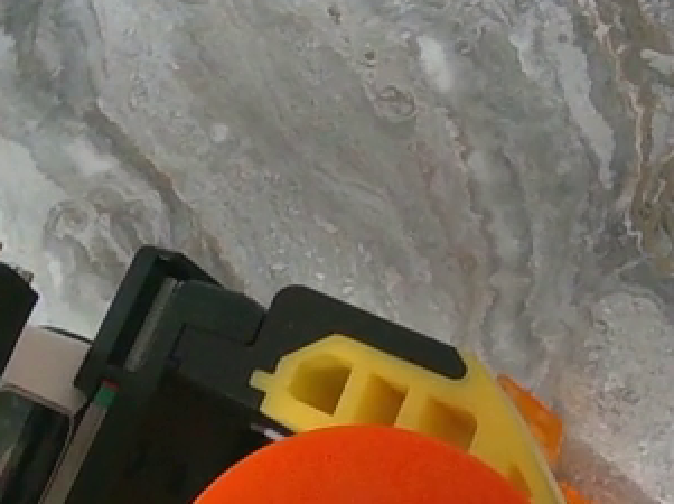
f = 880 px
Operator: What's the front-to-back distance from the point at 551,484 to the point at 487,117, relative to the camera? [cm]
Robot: 23.7
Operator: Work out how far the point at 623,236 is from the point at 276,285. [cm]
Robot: 15.5
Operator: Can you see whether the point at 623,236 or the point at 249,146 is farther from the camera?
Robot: point at 249,146
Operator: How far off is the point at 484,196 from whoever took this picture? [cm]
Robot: 38.3
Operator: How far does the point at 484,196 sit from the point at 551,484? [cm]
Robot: 23.6
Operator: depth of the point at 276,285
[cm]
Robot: 40.9
